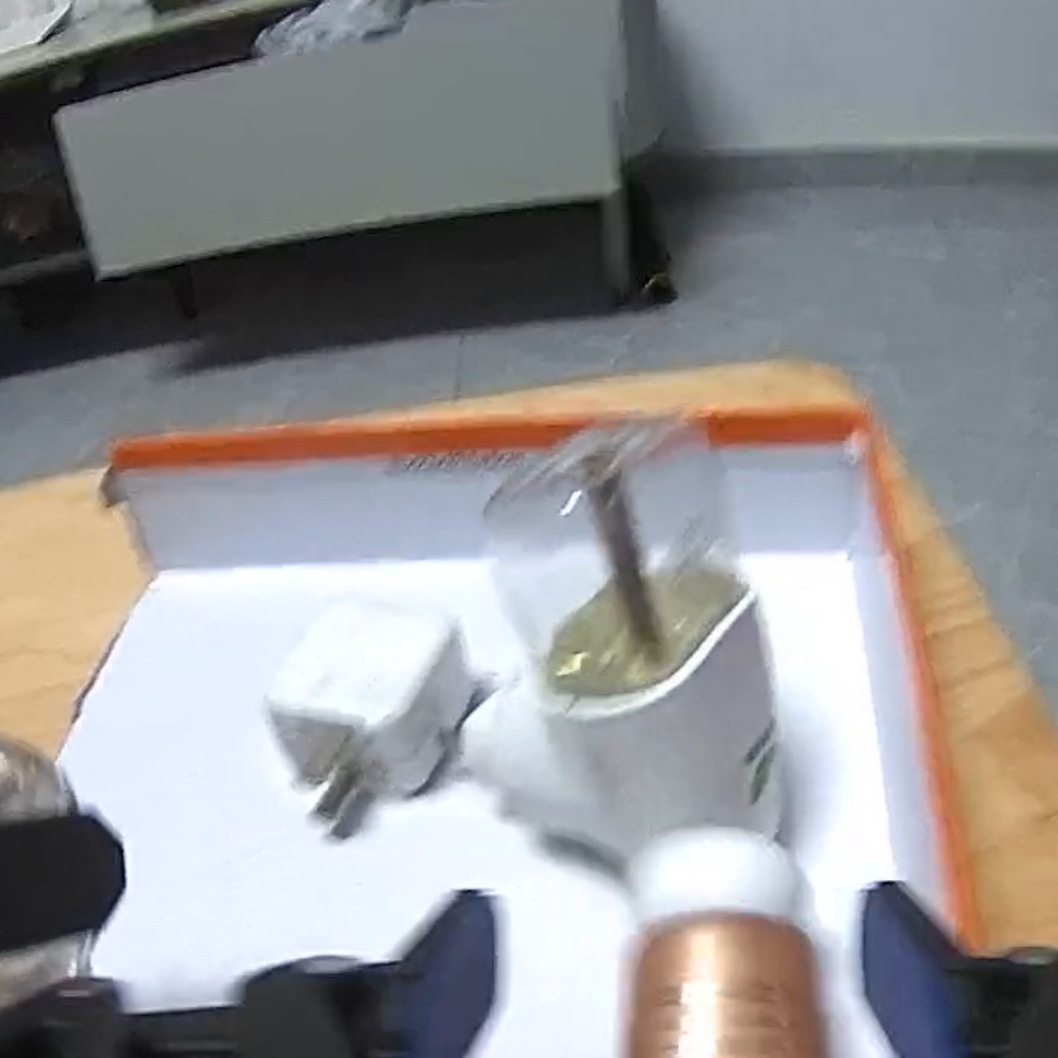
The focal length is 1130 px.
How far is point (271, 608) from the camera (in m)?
0.324
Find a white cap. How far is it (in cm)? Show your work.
Pixel: (720, 876)
Opposite edges: (628, 879), (799, 872)
Span in pixels = √((799 - 628)² + (879 - 872)²) = 171 px
Actual span ≈ 3.4 cm
Distance from the camera = focal length · actual span / span in pixels = 1130 · 3.4 / 171 = 22.5 cm
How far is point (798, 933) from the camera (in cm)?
20.2
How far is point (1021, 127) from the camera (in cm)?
159.4
